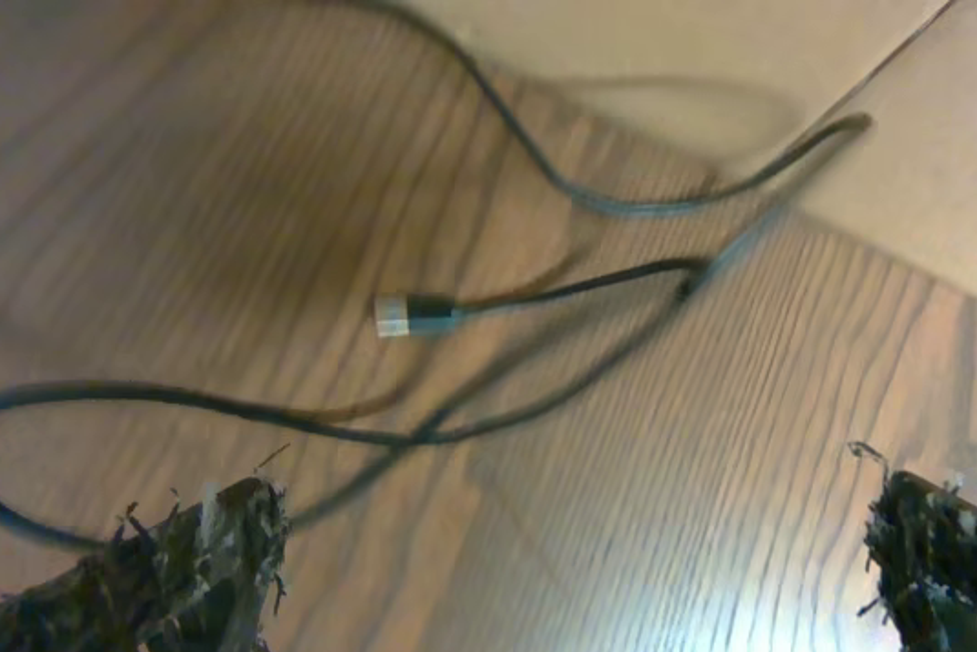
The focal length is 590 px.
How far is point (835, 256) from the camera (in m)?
0.29
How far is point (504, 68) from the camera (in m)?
0.28
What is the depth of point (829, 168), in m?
0.26
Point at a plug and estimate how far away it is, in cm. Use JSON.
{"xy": [419, 313], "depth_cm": 25.7}
